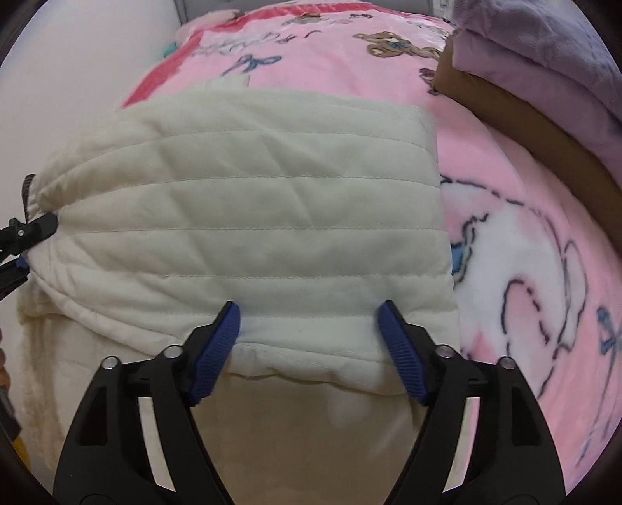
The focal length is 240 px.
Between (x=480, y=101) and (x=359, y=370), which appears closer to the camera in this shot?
(x=359, y=370)

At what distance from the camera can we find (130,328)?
11.1cm

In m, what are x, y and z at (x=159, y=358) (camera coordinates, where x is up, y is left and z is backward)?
(-0.040, 0.053, -0.065)

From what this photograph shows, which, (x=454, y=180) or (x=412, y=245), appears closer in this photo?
(x=412, y=245)

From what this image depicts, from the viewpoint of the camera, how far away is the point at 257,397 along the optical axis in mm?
108

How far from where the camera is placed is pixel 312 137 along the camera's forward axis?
12.8cm

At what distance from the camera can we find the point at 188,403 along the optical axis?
2.18 inches

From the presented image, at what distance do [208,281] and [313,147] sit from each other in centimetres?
9.3

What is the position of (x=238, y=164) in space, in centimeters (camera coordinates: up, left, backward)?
(4.5, 4.0, -12.3)

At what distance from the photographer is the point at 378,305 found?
0.117m

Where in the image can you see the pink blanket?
(517, 249)

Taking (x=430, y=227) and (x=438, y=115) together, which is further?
(x=438, y=115)

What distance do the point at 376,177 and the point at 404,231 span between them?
3.4 centimetres

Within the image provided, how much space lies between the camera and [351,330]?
0.113 m

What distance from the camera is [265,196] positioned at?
0.121 meters

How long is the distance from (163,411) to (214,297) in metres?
0.076

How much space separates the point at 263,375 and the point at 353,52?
0.512 meters

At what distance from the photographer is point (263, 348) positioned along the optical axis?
108 mm
